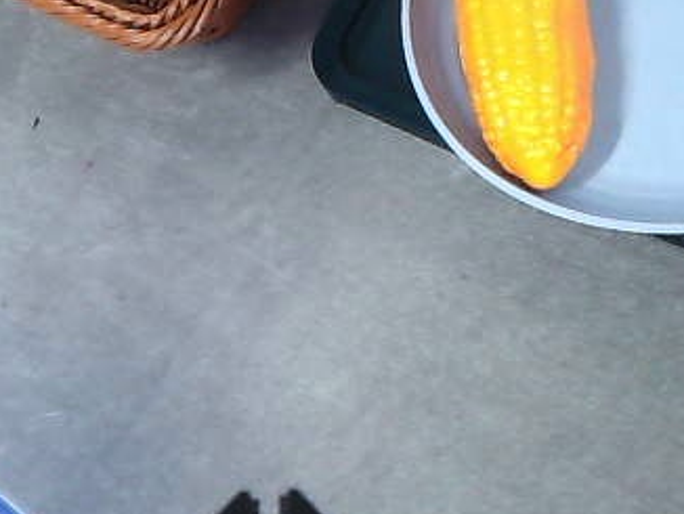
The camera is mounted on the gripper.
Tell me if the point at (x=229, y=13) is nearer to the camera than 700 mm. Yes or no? Yes
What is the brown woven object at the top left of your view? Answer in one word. Basket
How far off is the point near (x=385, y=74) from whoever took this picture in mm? 397 mm or so.
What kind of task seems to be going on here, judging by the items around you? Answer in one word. Cooking
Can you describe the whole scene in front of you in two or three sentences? A grey, lightly mottled surface fills most of the view, with the two dark tips of my gripper at the bottom edge. At the upper right, a yellow ear of corn lies in a pale, round-rimmed pan or dish that sits over a dark, flat object. Part of a brown woven basket shows at the top left, and a bit of something blue is in the bottom left corner.
